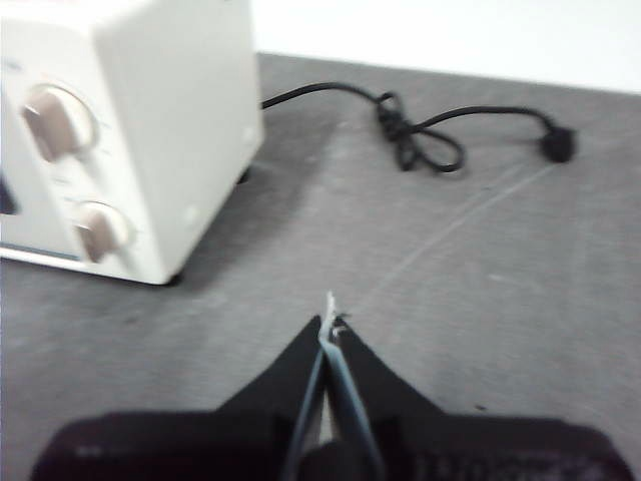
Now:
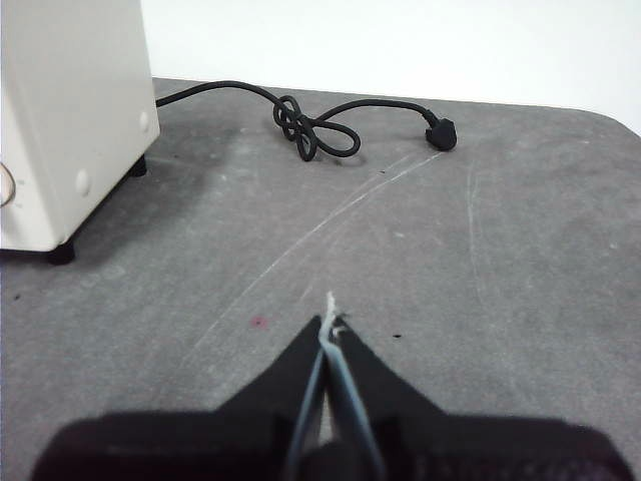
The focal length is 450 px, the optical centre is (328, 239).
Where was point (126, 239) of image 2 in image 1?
[226, 261]
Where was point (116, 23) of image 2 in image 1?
[225, 51]
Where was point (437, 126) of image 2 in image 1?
[552, 136]
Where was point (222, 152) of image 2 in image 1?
[320, 155]
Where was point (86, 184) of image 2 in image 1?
[194, 218]
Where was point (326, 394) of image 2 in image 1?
on the gripper
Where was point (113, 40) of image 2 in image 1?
[222, 70]
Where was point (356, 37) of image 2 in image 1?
[471, 14]
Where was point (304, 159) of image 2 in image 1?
[402, 169]
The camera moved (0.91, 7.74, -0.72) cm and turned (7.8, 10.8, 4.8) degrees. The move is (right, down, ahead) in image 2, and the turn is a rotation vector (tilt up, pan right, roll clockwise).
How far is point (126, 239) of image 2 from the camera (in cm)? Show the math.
Match in image 1: (226, 261)
Lens distortion: small
With the camera's turn undone = (226, 261) rotated by (-7.8, -10.8, -4.8) degrees = (134, 340)
Disparity in y = 340 - 239 = 101 px
Pixels from centre = 340 - 239 = 101 px
Depth = (focal length * move down - pixels from centre * move ahead) / disparity = (450 * 7.74 - 101 * (-0.72)) / 101 = (3483 - (-72.72)) / 101 = 3555.72 / 101 = 35.2 cm
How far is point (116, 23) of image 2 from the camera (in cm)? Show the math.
Match in image 1: (225, 51)
Lens distortion: small
With the camera's turn undone = (225, 51) rotated by (-7.8, -10.8, -4.8) degrees = (124, 123)
Disparity in y = 123 - 23 = 100 px
Pixels from centre = 123 - 239 = -116 px
Depth = (focal length * move down - pixels from centre * move ahead) / disparity = (450 * 7.74 - (-116) * (-0.72)) / 100 = (3483 - 83.52) / 100 = 3399.48 / 100 = 34.0 cm
